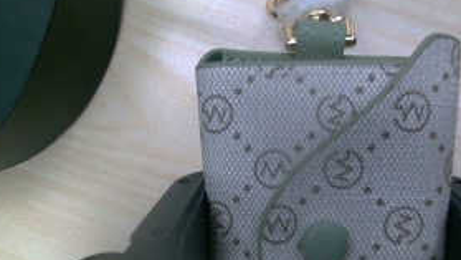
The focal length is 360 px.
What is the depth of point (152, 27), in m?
0.128
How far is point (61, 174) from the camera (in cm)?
13.8
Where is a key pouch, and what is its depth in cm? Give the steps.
Position in the image: (327, 224)
Opposite edges: (210, 203), (446, 203)
Apparent size = 446 − 210 = 236 px
Actual size ≈ 5.2 cm
Depth = focal length × actual size / apparent size = 360 × 5.2 / 236 = 7.9 cm
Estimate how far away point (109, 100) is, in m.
0.133
